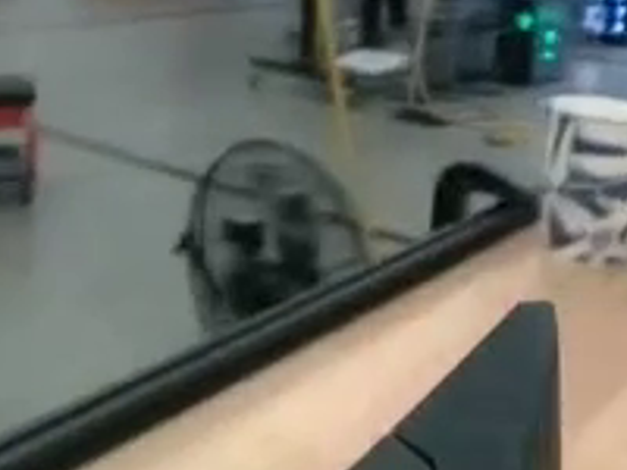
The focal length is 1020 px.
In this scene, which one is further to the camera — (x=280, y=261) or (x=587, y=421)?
(x=280, y=261)

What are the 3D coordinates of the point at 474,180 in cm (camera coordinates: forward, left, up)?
(77.2, -12.4, 4.2)

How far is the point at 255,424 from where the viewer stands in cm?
47.9

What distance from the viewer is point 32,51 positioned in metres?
5.348

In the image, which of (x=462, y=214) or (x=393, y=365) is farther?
(x=462, y=214)

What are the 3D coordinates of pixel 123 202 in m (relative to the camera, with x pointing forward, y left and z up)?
(3.414, 0.578, 0.112)

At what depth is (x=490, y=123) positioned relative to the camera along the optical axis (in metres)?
4.047

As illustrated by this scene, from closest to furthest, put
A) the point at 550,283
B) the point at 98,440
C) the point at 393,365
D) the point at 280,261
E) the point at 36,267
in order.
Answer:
the point at 98,440
the point at 393,365
the point at 550,283
the point at 280,261
the point at 36,267

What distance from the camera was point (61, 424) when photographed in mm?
452

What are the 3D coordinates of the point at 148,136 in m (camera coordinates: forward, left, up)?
(4.175, 0.619, 0.395)

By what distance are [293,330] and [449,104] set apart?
385.2 cm

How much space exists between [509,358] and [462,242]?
59.5 centimetres

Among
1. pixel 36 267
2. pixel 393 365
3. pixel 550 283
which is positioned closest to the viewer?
pixel 393 365

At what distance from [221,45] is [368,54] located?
4.185 feet

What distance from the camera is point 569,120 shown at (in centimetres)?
65.2

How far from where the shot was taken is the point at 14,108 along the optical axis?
3434mm

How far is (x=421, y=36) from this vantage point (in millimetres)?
4201

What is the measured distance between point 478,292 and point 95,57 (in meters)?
5.021

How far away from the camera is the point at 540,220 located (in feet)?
2.303

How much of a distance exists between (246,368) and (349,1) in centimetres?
419.5

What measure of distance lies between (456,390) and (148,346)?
2444 millimetres

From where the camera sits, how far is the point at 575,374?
528 millimetres
